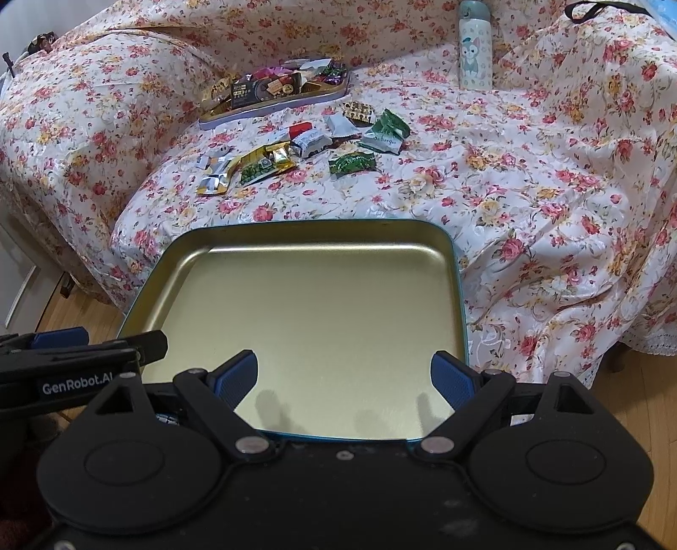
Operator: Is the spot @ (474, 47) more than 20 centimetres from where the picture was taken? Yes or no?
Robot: Yes.
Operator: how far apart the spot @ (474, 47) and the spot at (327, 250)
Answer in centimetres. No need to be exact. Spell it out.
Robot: Forty-eight centimetres.
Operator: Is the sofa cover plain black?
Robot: No, it's floral
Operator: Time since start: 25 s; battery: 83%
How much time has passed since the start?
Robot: 25 s
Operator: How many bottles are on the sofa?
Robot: There is one bottle.
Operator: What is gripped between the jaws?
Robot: Nothing, they are open
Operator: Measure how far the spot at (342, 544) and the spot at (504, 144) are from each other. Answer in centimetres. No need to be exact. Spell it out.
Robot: Forty-five centimetres.
